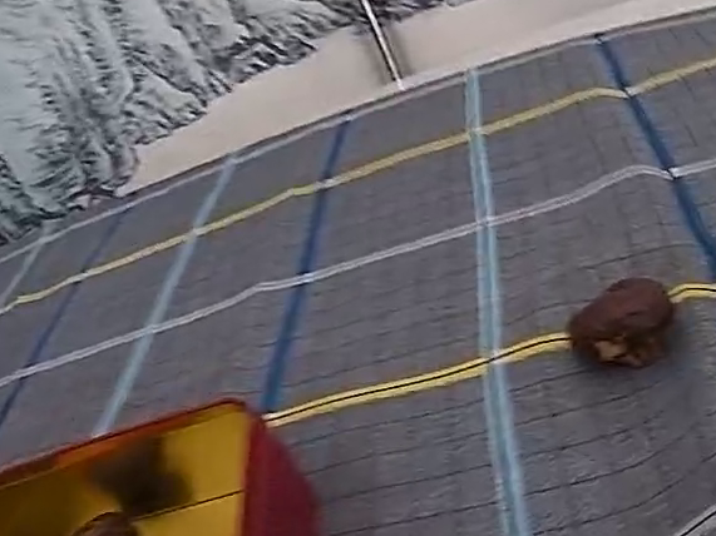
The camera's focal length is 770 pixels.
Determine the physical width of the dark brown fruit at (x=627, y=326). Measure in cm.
approximately 4 cm
